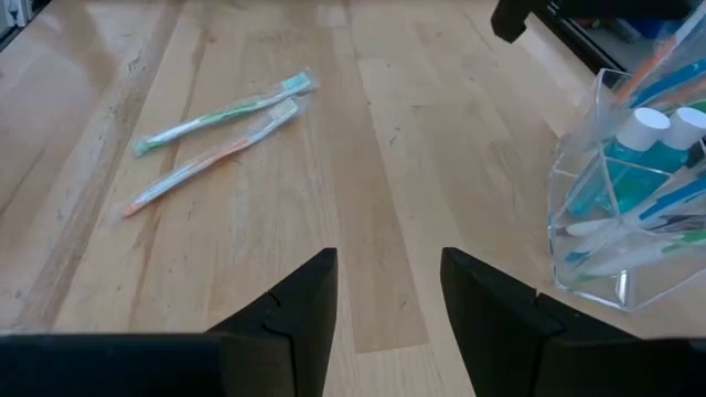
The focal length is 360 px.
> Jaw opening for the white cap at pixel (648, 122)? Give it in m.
Approx. 0.029 m
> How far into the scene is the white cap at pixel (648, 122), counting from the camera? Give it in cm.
Approx. 22.8 cm
